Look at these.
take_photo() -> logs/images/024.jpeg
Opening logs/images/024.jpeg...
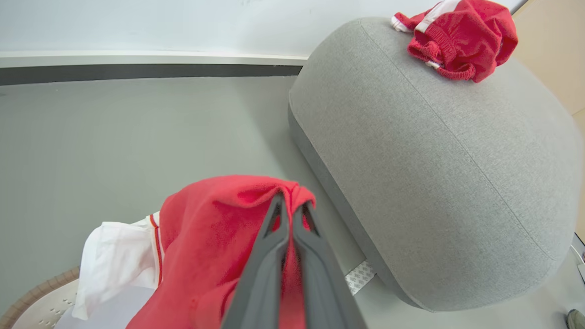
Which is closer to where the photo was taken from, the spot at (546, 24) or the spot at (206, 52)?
spot at (206, 52)
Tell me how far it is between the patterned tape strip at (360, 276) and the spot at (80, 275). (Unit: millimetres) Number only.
503
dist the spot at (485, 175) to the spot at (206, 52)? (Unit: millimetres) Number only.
630
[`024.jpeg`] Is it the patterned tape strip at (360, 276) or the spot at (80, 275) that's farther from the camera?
patterned tape strip at (360, 276)
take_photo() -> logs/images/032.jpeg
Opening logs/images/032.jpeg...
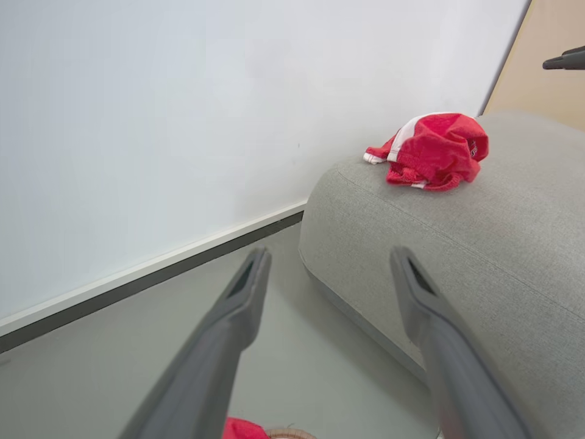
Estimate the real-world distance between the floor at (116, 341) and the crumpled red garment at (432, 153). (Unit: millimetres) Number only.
658
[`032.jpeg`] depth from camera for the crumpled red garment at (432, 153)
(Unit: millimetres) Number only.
424
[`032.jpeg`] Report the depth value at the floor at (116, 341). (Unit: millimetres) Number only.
581
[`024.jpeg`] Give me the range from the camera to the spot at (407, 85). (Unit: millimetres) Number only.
401
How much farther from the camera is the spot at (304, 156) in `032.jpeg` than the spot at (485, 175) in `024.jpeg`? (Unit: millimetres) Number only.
472
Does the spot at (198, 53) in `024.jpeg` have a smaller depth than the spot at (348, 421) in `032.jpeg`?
No
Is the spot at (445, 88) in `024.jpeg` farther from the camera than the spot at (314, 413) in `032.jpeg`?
No
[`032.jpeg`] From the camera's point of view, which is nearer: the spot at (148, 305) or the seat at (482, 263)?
seat at (482, 263)
